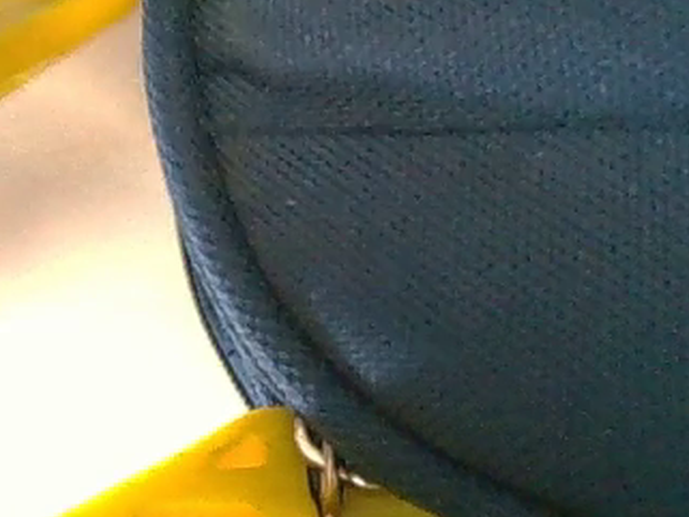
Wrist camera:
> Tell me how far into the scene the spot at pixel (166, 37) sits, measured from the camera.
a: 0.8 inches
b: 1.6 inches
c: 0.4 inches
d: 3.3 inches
d
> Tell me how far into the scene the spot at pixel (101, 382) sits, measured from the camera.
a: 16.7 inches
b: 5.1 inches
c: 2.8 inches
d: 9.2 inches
d
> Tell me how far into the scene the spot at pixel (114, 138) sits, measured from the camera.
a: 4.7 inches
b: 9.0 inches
b
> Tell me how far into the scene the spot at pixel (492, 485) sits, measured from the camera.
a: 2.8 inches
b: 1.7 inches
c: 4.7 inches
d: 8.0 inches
a
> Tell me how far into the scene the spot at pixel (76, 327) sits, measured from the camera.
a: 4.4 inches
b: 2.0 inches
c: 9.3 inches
c
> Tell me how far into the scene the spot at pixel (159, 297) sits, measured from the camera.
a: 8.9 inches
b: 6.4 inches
a
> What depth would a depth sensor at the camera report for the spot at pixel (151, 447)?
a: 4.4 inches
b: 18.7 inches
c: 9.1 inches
c
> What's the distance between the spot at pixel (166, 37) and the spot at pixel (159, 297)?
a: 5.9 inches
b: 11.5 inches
a
